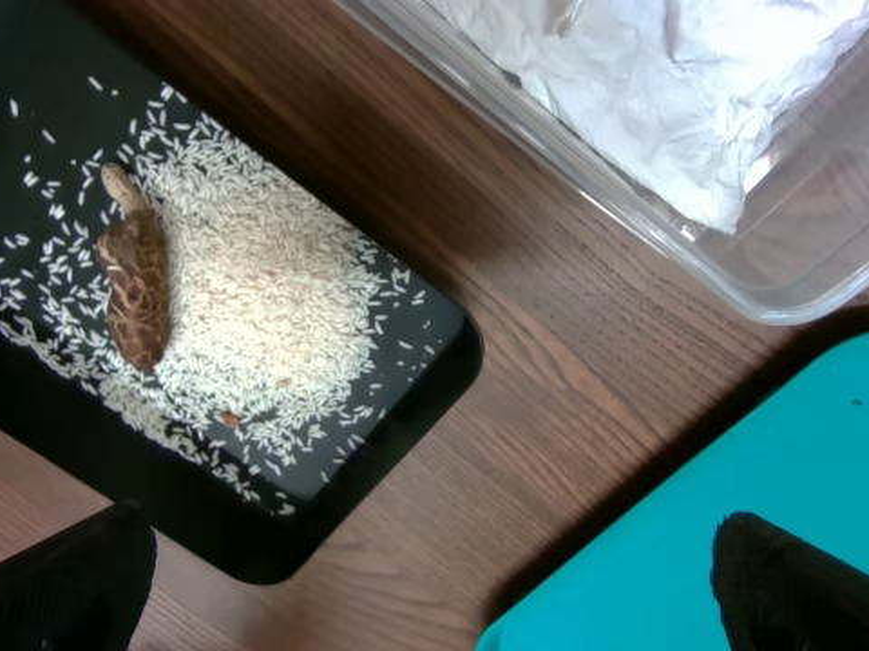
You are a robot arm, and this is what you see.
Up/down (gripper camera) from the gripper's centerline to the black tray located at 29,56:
up
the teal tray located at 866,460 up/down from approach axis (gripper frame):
10.8 cm down
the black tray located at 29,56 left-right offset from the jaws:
17.2 cm to the left
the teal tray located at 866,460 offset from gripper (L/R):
20.6 cm to the right
